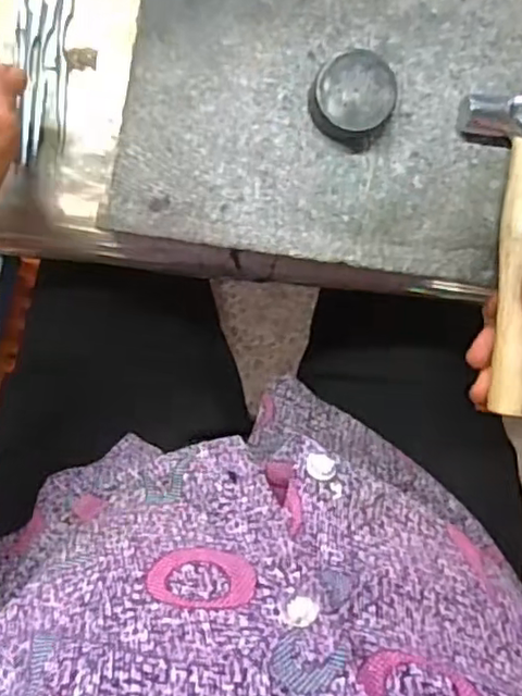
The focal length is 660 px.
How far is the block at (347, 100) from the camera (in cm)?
31.8
